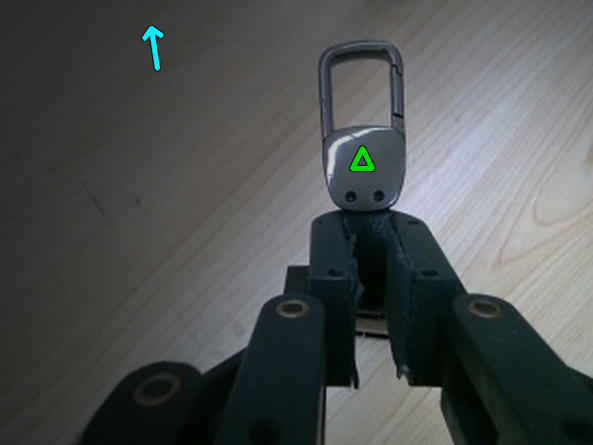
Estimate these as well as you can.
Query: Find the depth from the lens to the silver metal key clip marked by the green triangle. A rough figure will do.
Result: 11 centimeters.
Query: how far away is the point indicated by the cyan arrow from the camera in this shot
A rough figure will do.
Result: 28 centimeters.
